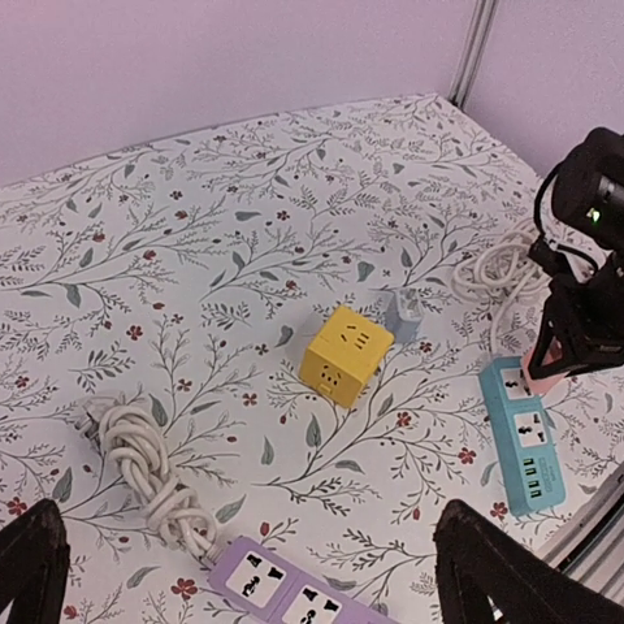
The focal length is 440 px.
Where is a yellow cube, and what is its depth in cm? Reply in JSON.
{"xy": [345, 354], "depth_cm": 36.5}
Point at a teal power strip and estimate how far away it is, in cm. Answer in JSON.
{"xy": [527, 451], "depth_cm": 34.0}
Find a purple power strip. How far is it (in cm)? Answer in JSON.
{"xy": [251, 577], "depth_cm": 28.4}
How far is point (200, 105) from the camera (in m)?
0.628
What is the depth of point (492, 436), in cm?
38.1
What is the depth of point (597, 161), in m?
0.201
